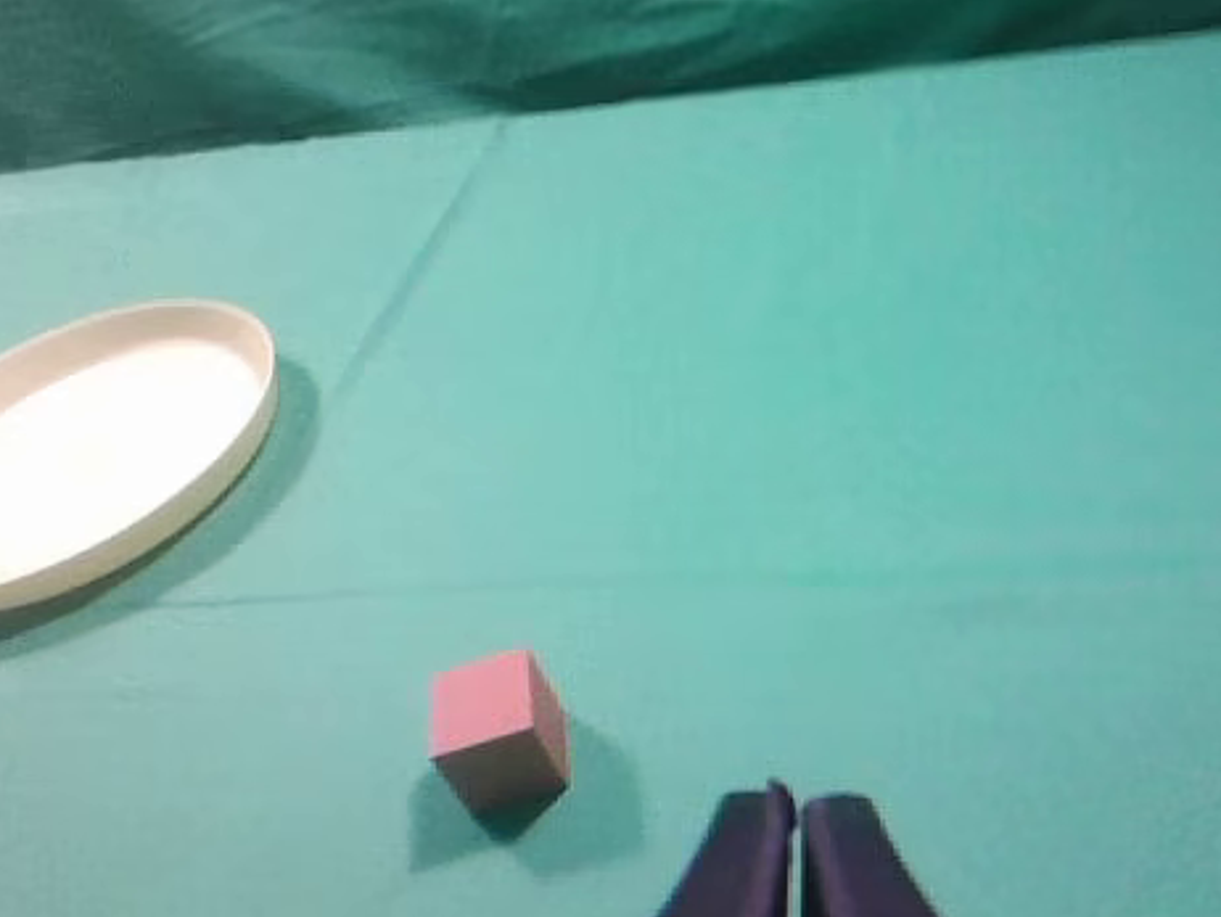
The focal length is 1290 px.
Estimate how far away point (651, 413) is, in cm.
49.8
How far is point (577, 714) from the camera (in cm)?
39.4
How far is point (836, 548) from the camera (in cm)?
42.1
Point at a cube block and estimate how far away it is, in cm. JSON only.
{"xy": [500, 730], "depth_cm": 35.5}
